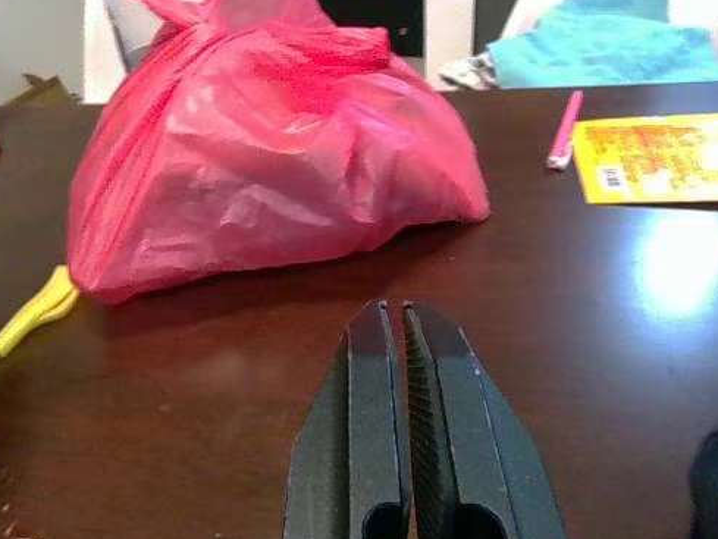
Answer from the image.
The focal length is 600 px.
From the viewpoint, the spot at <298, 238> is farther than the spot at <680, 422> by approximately 0.05 m.
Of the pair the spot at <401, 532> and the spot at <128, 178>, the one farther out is the spot at <128, 178>.
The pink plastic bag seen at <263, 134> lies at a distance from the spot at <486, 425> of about 0.20 m.
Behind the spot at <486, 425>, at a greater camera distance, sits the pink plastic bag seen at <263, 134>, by 0.18 m.
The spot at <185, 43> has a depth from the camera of 0.29 m.
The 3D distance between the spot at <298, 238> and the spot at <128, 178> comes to 0.08 m.
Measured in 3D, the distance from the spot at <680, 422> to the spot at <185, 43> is 0.28 m.
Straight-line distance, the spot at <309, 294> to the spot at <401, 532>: 0.23 m.
